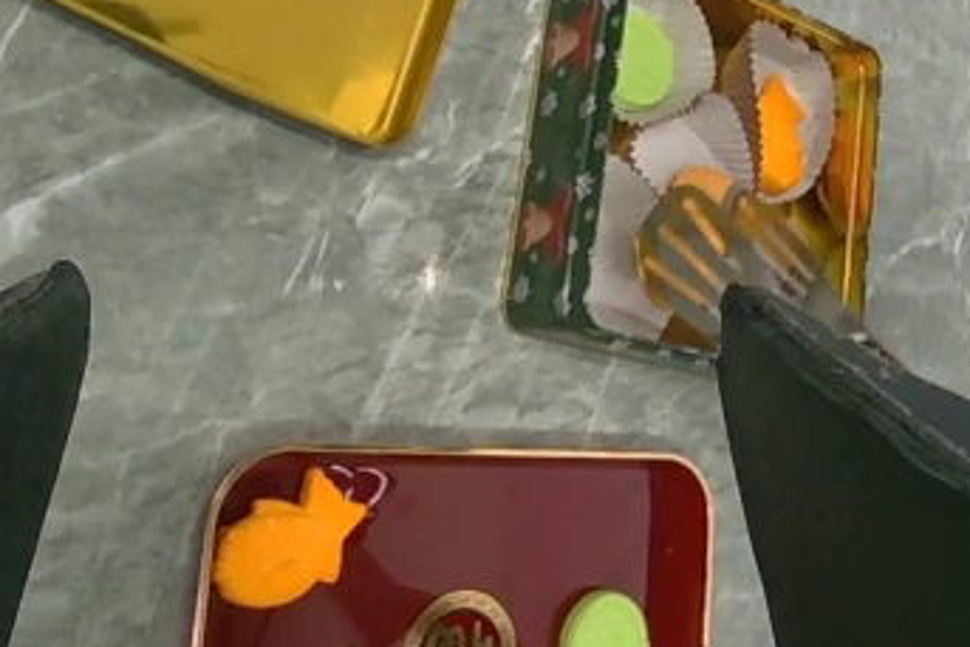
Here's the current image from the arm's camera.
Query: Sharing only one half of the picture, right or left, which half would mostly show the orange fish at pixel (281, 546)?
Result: left
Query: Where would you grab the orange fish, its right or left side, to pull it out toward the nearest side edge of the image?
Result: left
